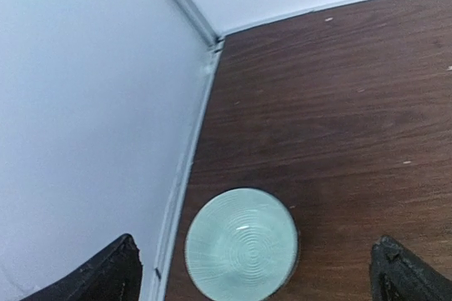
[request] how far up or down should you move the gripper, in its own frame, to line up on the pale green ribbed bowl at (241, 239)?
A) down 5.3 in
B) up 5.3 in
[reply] A
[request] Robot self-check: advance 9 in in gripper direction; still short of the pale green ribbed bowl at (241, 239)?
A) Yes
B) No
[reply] B
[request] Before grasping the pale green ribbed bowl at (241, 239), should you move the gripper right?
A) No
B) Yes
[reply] A
